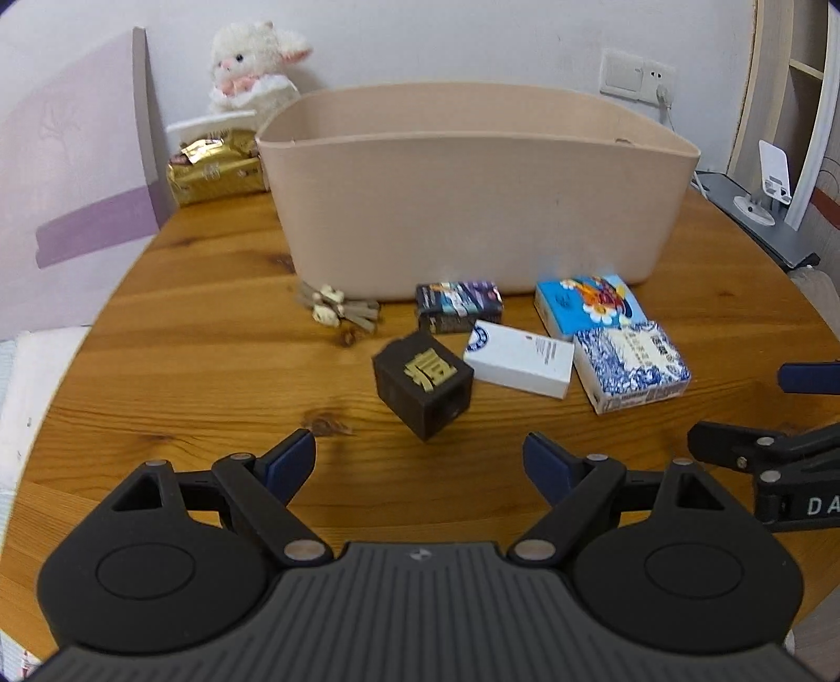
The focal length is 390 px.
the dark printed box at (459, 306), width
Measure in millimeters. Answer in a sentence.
Side to side, the width of the dark printed box at (459, 306) is about 31 mm.
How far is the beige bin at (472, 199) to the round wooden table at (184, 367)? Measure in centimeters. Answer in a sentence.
distance from the beige bin at (472, 199) to the round wooden table at (184, 367) is roughly 21.2 cm
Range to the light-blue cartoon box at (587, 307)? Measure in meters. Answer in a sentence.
Measured from the camera, the light-blue cartoon box at (587, 307) is 0.228 m away.
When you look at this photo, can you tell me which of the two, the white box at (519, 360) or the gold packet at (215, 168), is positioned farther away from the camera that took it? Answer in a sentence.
Comparing the gold packet at (215, 168) and the white box at (519, 360), the more distant object is the gold packet.
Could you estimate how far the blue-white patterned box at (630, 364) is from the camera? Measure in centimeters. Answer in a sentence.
The depth of the blue-white patterned box at (630, 364) is 19.4 cm.
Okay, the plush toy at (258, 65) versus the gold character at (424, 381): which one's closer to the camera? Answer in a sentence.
Of the plush toy at (258, 65) and the gold character at (424, 381), the shallower in depth is the gold character.
